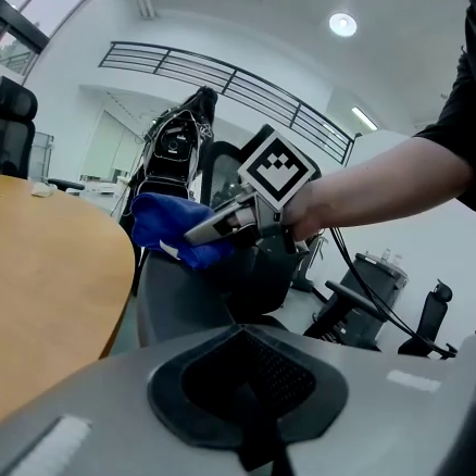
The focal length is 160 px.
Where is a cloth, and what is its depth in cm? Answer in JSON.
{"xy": [164, 217], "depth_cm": 20.8}
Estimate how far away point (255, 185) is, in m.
0.175
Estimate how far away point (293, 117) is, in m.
2.807
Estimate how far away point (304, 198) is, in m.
0.195
